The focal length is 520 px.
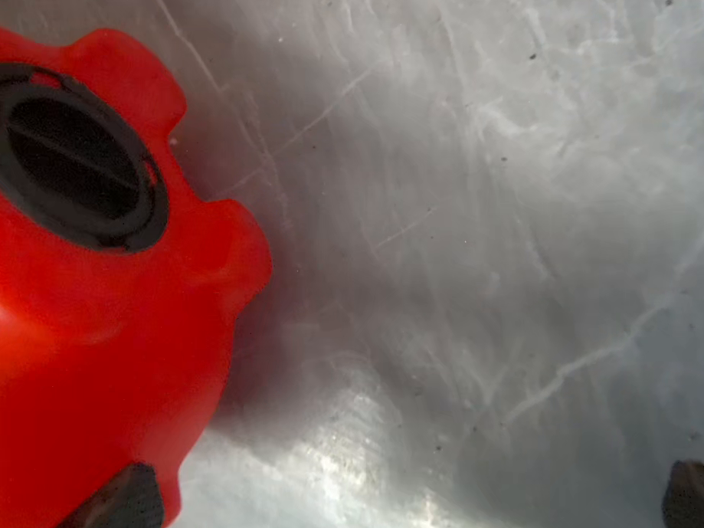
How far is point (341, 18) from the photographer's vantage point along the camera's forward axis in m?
0.15

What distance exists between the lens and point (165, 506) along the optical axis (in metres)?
0.12

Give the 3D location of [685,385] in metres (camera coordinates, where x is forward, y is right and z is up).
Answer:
(0.116, 0.078, -0.026)

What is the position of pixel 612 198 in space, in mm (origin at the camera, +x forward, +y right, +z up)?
(121, 65, 15)

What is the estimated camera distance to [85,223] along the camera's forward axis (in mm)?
99

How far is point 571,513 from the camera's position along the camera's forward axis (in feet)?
0.42

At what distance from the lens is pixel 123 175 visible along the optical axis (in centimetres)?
11.0

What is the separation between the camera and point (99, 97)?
0.12m

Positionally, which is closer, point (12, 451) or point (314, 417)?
point (12, 451)

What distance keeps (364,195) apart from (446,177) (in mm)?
24

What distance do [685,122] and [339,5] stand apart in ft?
0.33

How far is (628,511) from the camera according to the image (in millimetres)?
122

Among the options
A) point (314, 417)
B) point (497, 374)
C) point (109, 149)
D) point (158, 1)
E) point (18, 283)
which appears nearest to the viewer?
point (18, 283)

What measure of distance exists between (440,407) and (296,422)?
0.140 ft

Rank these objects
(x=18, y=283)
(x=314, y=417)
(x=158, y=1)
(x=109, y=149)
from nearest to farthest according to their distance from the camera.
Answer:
(x=18, y=283) → (x=109, y=149) → (x=314, y=417) → (x=158, y=1)

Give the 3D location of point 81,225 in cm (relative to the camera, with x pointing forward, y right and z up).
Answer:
(9.8, -4.7, 0.7)

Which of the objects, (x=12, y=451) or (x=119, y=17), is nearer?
(x=12, y=451)

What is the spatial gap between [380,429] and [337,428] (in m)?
0.01

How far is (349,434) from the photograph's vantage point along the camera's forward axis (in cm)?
14.9

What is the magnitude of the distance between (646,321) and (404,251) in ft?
0.21

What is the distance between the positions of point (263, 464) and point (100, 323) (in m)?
0.08

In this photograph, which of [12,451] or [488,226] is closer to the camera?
[12,451]

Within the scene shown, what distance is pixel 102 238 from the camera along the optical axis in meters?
0.10
